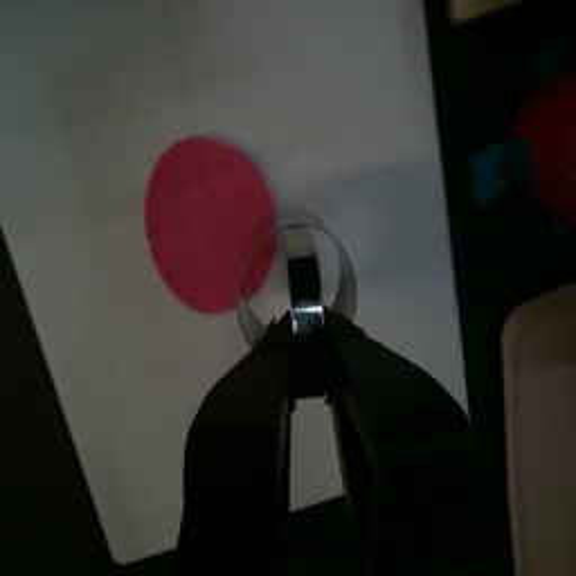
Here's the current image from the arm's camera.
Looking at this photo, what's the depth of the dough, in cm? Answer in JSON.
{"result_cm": 22.4}
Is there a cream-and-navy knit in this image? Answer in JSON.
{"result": false}
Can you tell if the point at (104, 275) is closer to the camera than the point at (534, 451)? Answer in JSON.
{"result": true}
